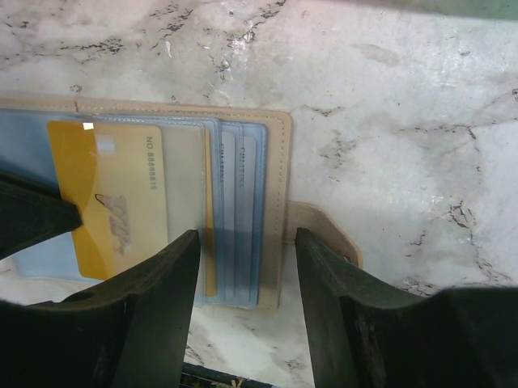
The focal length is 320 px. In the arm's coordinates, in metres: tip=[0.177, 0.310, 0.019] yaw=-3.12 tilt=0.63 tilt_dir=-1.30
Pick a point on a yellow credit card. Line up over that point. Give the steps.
Yellow credit card: pixel (108, 165)
Going straight down, the gripper lands at: (250, 233)
Gap right in the image ≈ -0.064 m
Gap up in the image ≈ 0.034 m
Image right, in the arm's axes = (cos(yaw), sin(yaw)) = (cos(-3.12), sin(-3.12)) = (-1.000, -0.022)
Image up, in the arm's axes = (-sin(yaw), cos(yaw)) = (0.022, -1.000)
Move = gap right * image right + gap up * image up = -0.064 * (-1.000, -0.022) + 0.034 * (0.022, -1.000) = (0.065, -0.033) m
Goal = tip + move = (0.177, 0.310) + (0.065, -0.033) = (0.242, 0.277) m
Distance to move = sqrt(0.065^2 + (-0.033)^2) = 0.073 m
Lined up before moving (within 0.02 m)? 0.073 >= 0.02, so no
